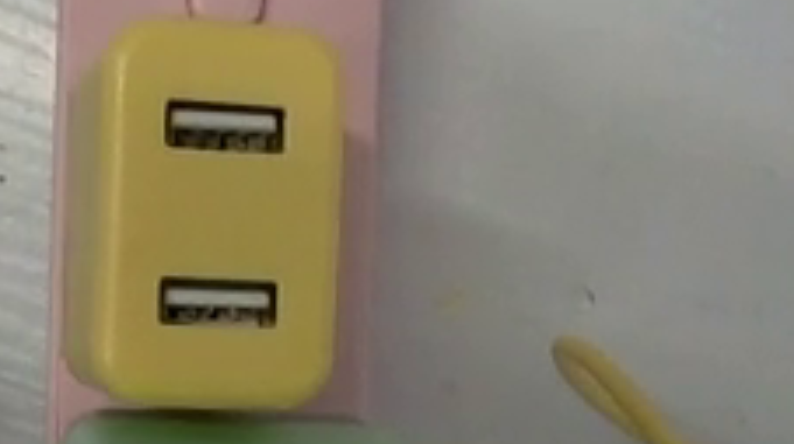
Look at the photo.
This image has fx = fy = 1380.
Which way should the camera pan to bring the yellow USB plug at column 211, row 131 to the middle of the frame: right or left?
left
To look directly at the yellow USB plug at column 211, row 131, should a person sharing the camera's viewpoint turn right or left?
left
